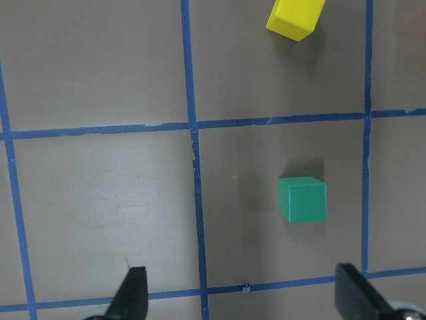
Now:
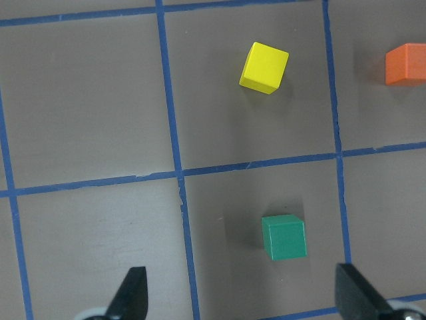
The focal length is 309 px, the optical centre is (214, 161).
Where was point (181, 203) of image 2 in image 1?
[193, 158]
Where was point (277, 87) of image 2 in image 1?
[311, 30]
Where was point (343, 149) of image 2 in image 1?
[372, 109]
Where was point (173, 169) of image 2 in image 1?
[186, 120]
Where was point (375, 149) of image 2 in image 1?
[406, 111]
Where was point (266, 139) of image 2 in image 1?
[291, 92]
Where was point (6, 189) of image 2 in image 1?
[1, 131]
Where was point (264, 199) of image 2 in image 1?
[283, 159]
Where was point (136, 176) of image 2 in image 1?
[146, 125]
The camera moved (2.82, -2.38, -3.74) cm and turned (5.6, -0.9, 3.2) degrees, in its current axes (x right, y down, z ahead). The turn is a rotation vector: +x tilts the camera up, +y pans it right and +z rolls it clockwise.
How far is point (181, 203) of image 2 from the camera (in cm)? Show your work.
In image 1: (193, 158)
Lens distortion: small
Without the rotation = (193, 158) rotated by (-5.6, 0.9, -3.2) degrees = (199, 189)
Shift in x = 199 - 181 = 18 px
Pixels from centre = 199 - 214 = -15 px
Depth = (focal length × move right - pixels from centre × move ahead) / shift = (309 × 2.82 - (-15) × (-3.74)) / 18 = (871.38 - 56.1) / 18 = 815.28 / 18 = 45.3 cm
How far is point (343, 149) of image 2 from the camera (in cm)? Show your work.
In image 1: (372, 109)
Lens distortion: small
Without the rotation = (372, 109) rotated by (-5.6, 0.9, -3.2) degrees = (374, 131)
Shift in x = 374 - 343 = 31 px
Pixels from centre = 374 - 214 = 160 px
Depth = (focal length × move right - pixels from centre × move ahead) / shift = (309 × 2.82 - 160 × (-3.74)) / 31 = (871.38 - (-598.4)) / 31 = 1469.78 / 31 = 47.4 cm
